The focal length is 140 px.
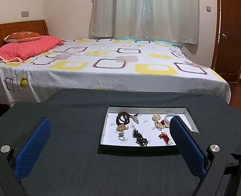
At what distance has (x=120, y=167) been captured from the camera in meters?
0.360

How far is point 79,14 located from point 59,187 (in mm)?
2231

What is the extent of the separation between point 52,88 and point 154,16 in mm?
1662

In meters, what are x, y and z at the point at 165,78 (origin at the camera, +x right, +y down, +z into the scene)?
(0.245, -0.098, 0.756)

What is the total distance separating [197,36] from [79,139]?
2170 millimetres

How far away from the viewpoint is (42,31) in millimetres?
1898

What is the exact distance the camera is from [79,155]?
1.253 ft

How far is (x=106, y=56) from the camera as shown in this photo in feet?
3.708

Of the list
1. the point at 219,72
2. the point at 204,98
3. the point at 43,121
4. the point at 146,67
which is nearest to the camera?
the point at 43,121

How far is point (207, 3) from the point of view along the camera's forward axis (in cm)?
158.9

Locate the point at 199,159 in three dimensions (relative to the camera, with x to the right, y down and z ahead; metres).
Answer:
(0.047, 0.038, 0.071)

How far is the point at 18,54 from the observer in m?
1.004

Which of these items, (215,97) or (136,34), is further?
(136,34)

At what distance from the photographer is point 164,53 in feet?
4.219

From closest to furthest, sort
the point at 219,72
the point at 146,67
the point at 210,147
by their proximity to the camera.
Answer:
the point at 210,147 → the point at 146,67 → the point at 219,72

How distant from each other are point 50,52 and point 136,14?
1.252m

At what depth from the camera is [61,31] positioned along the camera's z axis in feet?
6.599

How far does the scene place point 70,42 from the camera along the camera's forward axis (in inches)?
71.27

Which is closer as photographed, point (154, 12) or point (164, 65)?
point (164, 65)

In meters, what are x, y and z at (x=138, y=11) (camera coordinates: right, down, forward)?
(0.262, -1.178, 1.708)

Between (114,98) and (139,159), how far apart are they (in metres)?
0.375

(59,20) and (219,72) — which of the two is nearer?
(59,20)

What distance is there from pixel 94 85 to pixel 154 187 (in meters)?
0.625
